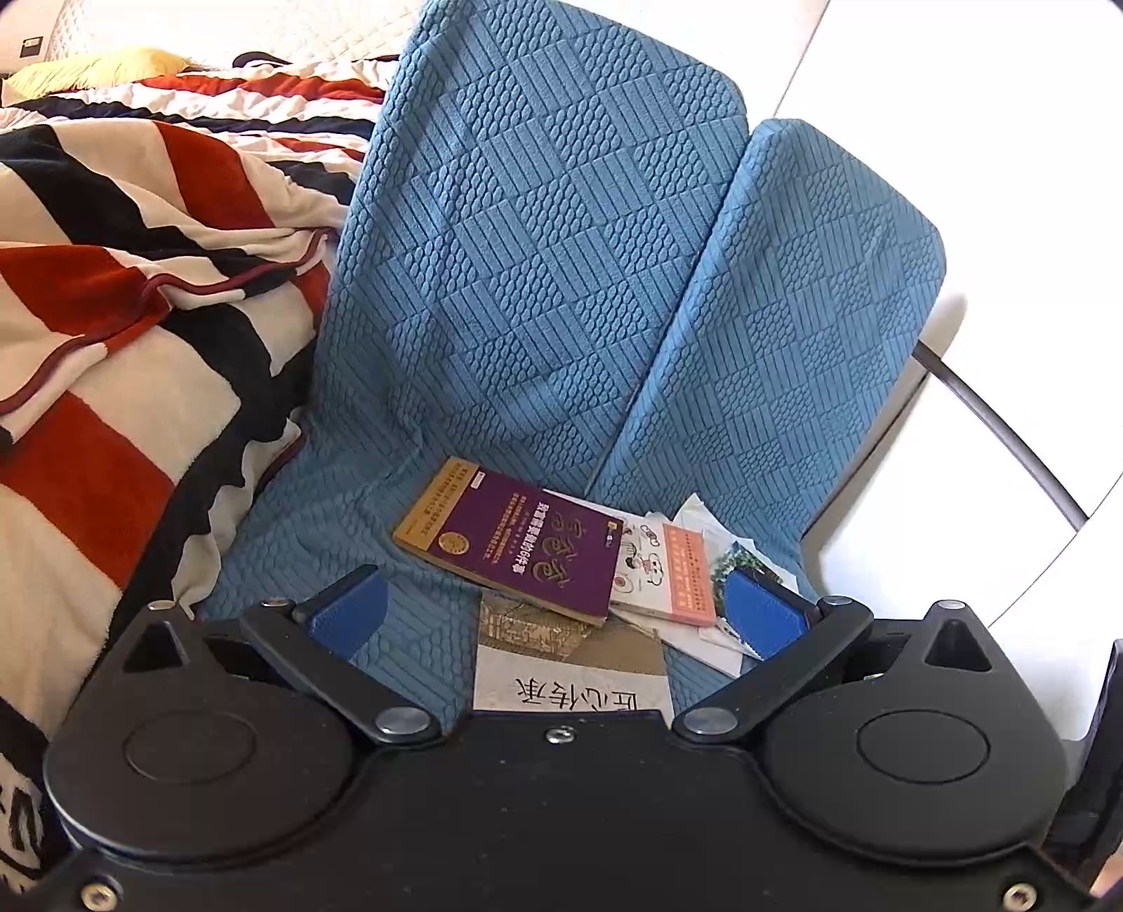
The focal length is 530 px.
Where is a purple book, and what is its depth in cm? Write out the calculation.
Pixel: (512, 540)
Edge pixels: (415, 503), (614, 573)
Span in pixels = √((614 − 415)² + (573 − 503)²) = 211 px
True span ≈ 22.3 cm
Distance from the camera = focal length × true span ÷ span in pixels = 530 × 22.3 ÷ 211 = 56.0 cm
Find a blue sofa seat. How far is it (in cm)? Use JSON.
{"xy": [410, 638], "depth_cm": 42.7}
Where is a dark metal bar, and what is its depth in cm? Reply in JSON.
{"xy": [1005, 431], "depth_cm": 55.7}
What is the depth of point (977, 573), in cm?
56.3
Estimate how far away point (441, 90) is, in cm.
42.0
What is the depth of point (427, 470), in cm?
59.2
